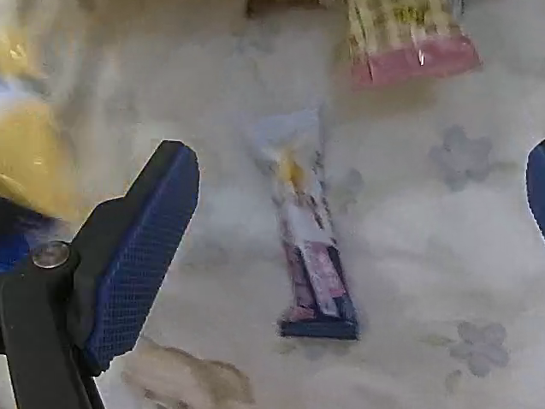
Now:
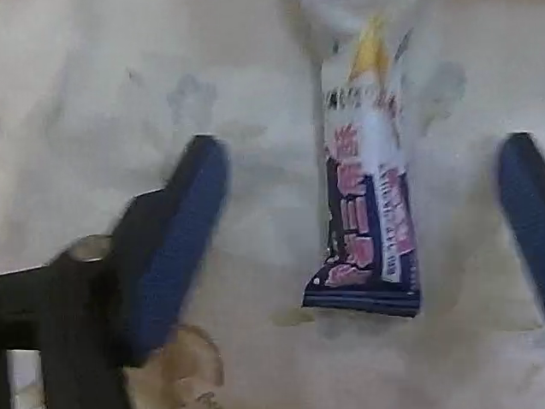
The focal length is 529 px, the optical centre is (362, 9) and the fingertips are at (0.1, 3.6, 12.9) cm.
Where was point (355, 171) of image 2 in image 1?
[292, 246]
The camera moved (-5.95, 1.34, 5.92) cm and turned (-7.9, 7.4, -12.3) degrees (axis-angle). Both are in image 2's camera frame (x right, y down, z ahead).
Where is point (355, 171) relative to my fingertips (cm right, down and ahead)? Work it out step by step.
Match in image 1: (292, 246)
Lens distortion: too large to triangulate
Estimated depth ≈ 11.7 cm
Right of the camera = (x - centre x) * depth / focal length = (355 - 362) * 11.7 / 529 = -0.2 cm
Down from the camera = (y - centre y) * depth / focal length = (171 - 9) * 11.7 / 529 = 3.6 cm
From the fingertips = (right, down, depth) - fingertips = (-0.2, 3.6, 11.7) - (0.1, 3.6, 12.9) = (-0.3, 0.0, -1.2) cm
Would the fingertips close on that exact spot? yes
